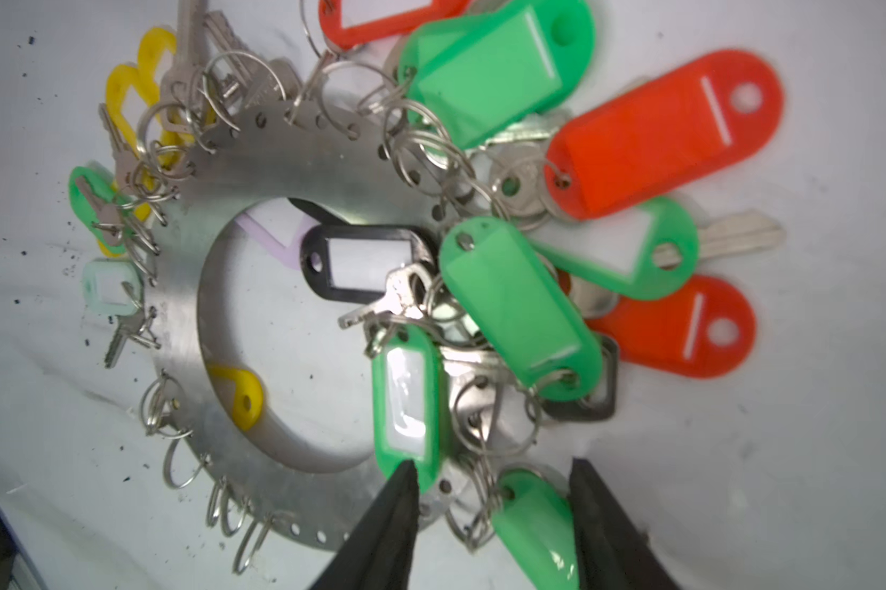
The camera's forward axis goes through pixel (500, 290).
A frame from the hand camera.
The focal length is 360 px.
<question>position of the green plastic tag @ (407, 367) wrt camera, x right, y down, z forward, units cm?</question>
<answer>[-2.4, 2.3, 9.9]</answer>
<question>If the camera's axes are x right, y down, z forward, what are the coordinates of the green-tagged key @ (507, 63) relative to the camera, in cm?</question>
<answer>[0.4, -4.7, 8.4]</answer>
